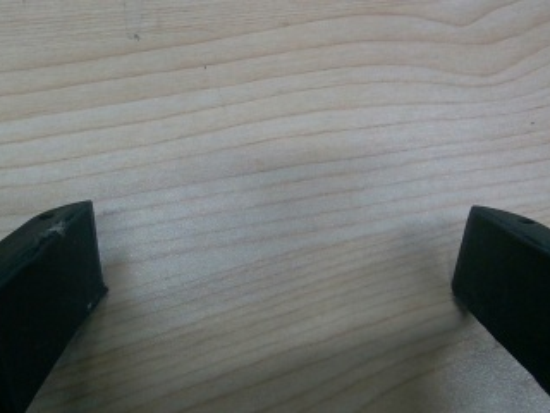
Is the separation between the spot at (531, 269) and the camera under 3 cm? No
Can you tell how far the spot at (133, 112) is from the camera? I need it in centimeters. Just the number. 12.0
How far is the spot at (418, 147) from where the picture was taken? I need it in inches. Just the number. 4.8
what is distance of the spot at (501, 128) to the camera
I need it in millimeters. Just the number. 128
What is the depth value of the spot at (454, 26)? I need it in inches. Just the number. 5.7
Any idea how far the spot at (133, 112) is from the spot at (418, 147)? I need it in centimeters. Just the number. 9.3
